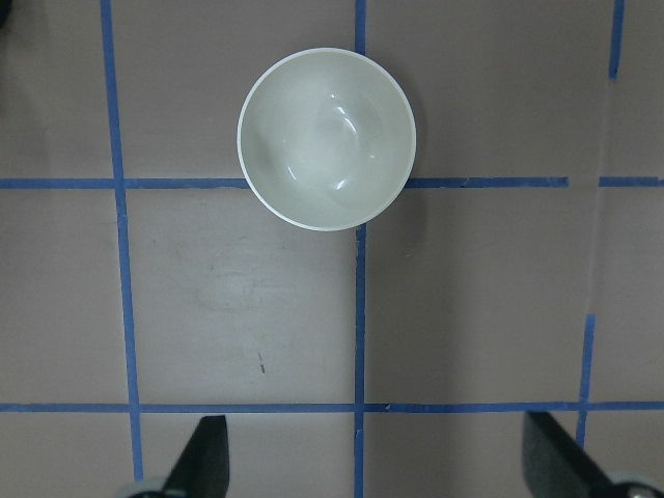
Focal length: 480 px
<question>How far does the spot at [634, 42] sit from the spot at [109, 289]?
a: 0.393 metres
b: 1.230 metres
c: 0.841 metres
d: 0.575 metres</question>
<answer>d</answer>
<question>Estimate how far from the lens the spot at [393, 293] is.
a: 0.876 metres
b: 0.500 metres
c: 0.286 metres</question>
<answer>b</answer>
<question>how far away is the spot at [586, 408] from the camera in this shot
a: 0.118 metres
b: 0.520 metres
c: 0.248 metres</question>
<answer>b</answer>
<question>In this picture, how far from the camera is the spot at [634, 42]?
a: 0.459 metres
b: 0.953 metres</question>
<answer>a</answer>
